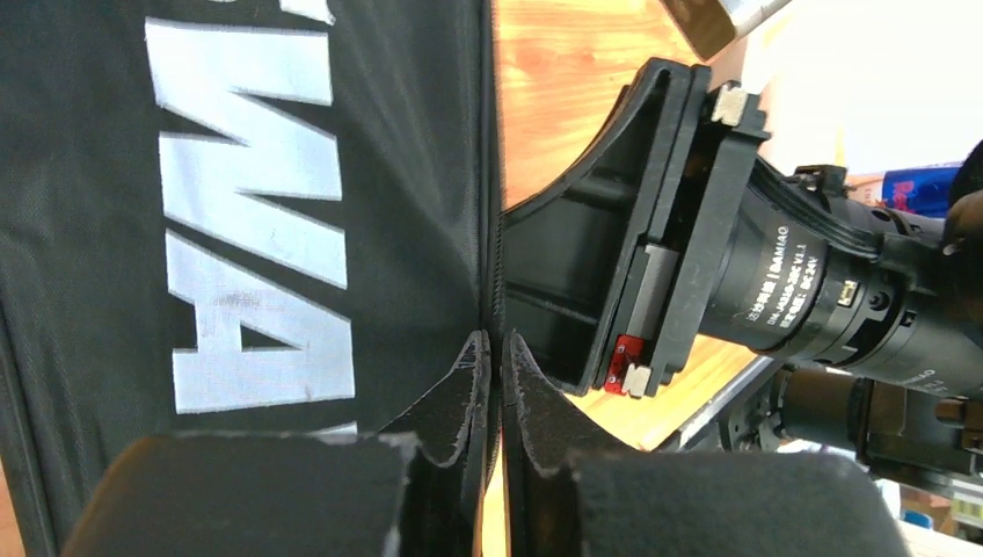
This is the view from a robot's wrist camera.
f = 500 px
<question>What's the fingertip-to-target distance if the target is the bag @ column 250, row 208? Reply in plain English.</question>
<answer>I'd put it at 9.6 cm.</answer>
